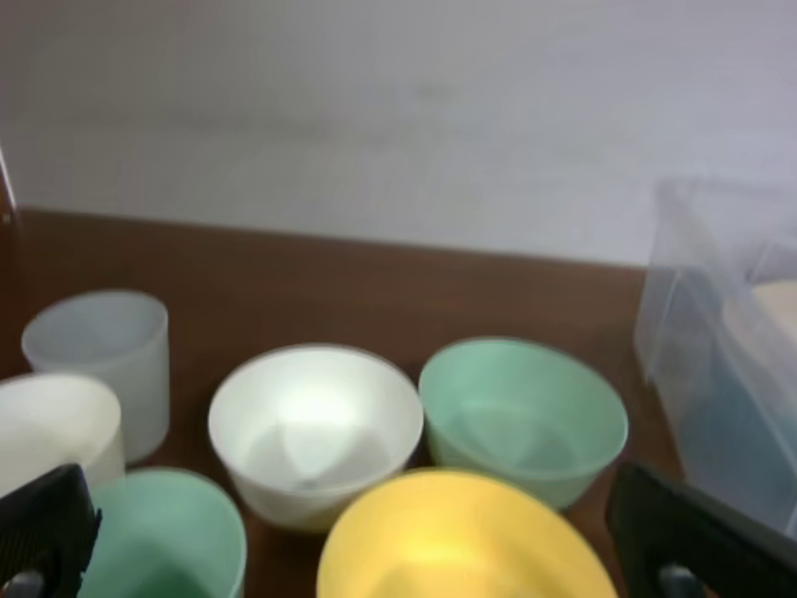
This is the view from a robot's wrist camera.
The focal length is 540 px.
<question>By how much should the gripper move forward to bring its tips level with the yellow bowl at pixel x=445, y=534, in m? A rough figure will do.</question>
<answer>0.12 m forward.</answer>
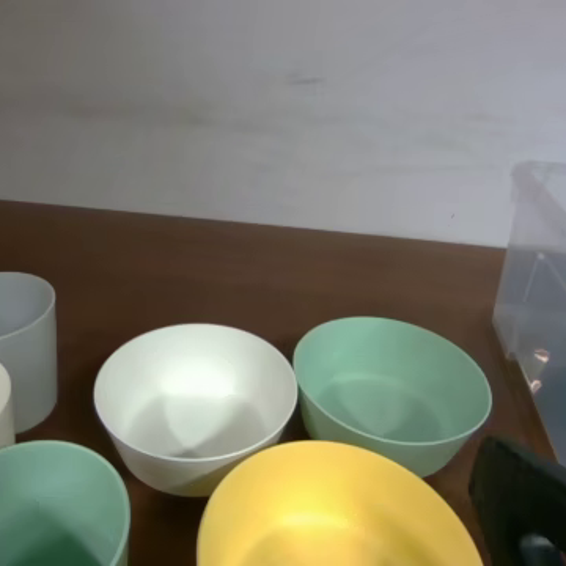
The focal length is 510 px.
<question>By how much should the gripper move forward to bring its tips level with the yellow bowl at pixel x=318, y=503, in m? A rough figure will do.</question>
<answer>0.12 m forward.</answer>
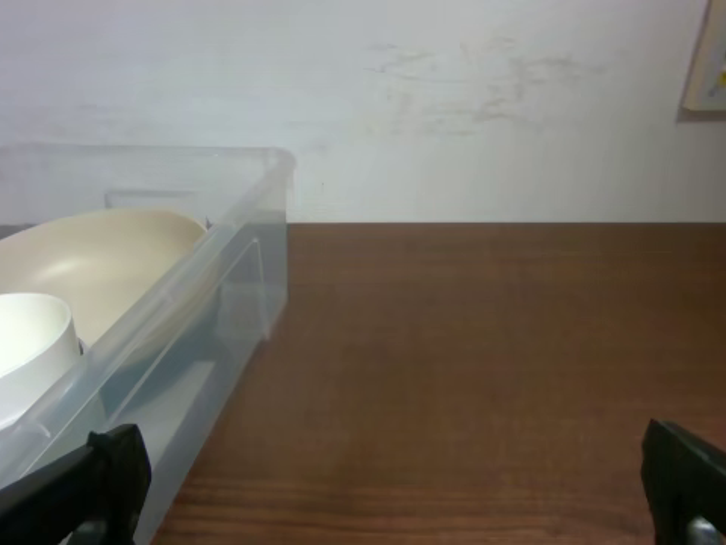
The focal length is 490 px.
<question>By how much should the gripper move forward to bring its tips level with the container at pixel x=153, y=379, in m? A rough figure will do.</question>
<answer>0.11 m forward.</answer>
